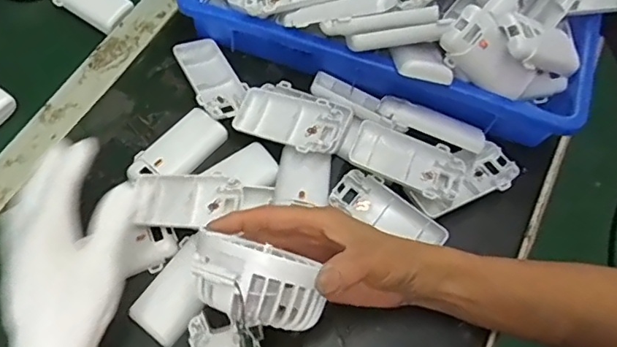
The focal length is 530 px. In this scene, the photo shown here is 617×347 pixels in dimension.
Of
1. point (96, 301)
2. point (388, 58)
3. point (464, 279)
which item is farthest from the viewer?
point (388, 58)

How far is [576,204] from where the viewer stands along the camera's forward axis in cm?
142.1

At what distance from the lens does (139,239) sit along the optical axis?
1.394 ft

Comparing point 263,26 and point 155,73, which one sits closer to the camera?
point 263,26

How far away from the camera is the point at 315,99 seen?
478 mm

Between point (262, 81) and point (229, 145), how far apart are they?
0.07 metres

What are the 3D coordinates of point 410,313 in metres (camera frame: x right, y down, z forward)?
(0.075, 0.105, 0.431)

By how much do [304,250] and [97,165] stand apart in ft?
0.70

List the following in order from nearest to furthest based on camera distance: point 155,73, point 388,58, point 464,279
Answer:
point 464,279 → point 388,58 → point 155,73

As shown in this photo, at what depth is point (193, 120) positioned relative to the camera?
0.49 meters

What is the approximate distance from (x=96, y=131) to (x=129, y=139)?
34 millimetres

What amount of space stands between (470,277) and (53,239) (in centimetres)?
28.3

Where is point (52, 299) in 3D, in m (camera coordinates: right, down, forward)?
(-0.147, 0.072, 0.296)

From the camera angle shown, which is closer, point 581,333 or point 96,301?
point 96,301

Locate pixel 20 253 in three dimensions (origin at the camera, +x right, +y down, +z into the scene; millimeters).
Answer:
(-175, 48, 310)

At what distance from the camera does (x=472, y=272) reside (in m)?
0.40

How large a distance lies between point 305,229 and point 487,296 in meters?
0.14

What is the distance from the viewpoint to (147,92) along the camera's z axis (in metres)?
0.51

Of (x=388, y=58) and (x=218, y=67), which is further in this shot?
(x=218, y=67)

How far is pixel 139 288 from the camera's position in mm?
425

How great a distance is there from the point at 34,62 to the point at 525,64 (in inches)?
19.99

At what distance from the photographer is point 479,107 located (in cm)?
47.0

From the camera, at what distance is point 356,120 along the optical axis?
48.6 cm
